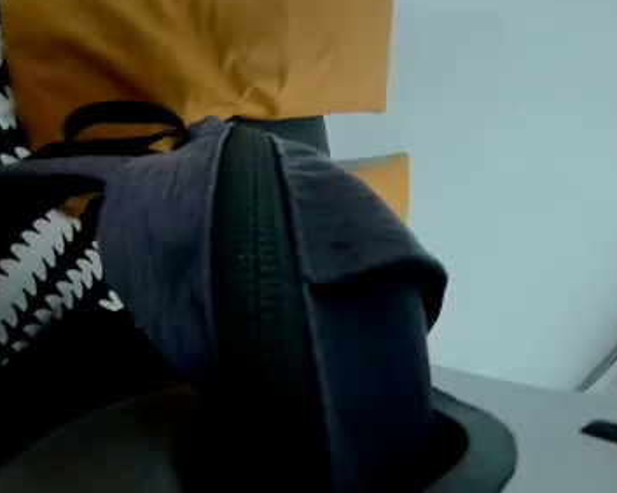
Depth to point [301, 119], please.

18.7 inches.

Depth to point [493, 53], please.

16.1 inches.

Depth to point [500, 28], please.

14.7 inches.

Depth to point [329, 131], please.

21.4 inches.

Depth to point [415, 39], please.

16.3 inches.

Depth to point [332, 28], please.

10.5 inches.

